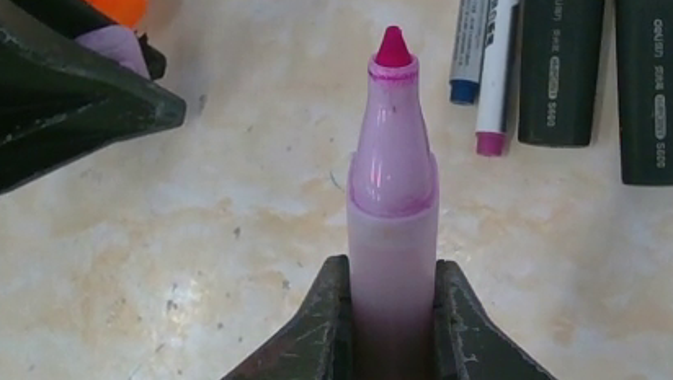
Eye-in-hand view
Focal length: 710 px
How far is the pen at <391, 162> from where the picture was taken, in inches? Reply in plain English.
3.9 inches.
So which is further, the spot at pixel <534, 367> or the spot at pixel <615, 328>? Reply in plain English.
My answer is the spot at pixel <615, 328>.
Length of the straight line joining the spot at pixel <615, 328> and the spot at pixel <8, 310>, in inches? Reply in plain English.
Around 10.1 inches.
Camera distance of the spot at pixel <270, 132>, in inches? Reply in plain English.
11.1 inches or so.
Which lies at a shorter distance from the camera: the spot at pixel <337, 124> or the spot at pixel <8, 310>? Reply in plain English.
The spot at pixel <337, 124>, I think.
For this image, determine the depth of the spot at pixel <517, 121>. In inches, please. Reply in plain English.
It's about 9.6 inches away.
